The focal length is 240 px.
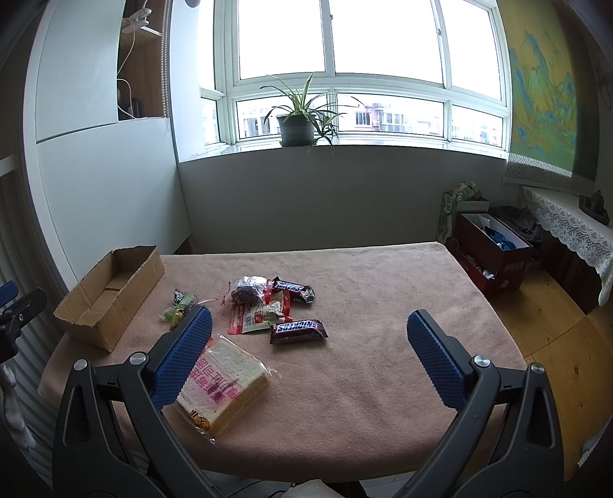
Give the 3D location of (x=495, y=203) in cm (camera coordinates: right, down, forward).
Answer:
(94.2, -19.2, 89.8)

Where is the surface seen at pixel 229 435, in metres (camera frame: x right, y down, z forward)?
(-0.083, 0.206, 0.177)

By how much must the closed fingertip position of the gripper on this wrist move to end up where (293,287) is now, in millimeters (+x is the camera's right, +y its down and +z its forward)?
(-25, 39, 256)

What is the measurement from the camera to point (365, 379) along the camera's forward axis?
239 millimetres

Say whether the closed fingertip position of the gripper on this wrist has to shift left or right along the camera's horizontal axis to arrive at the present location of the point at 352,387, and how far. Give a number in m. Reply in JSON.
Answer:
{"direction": "right", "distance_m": 0.051}

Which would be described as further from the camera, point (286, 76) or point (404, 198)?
point (286, 76)

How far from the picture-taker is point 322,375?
25.1cm

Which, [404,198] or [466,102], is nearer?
[404,198]

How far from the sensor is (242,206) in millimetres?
920

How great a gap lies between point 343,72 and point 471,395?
1.737m

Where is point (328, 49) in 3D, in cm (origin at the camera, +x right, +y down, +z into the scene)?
(13.8, -129.0, 118.8)

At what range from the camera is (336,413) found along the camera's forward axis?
20.5 cm

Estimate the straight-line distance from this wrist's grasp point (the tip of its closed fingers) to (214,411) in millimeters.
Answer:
174

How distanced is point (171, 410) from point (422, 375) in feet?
1.013

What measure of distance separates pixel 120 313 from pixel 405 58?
1.989 m

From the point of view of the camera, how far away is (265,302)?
36.0 cm

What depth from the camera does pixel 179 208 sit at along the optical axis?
2.832 ft

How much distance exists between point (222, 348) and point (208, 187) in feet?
2.547

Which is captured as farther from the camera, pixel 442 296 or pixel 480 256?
pixel 480 256

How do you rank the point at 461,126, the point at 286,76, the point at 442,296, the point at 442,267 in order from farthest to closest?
the point at 461,126 → the point at 286,76 → the point at 442,267 → the point at 442,296

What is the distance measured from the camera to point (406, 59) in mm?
1212

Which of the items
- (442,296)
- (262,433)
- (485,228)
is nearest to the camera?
(262,433)

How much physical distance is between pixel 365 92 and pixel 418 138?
1.605 ft

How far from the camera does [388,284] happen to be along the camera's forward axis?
39.8cm

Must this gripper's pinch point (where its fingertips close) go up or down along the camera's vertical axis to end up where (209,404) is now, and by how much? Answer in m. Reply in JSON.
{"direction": "down", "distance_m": 0.133}

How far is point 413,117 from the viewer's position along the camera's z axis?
1416mm

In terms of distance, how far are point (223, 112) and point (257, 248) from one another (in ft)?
3.382
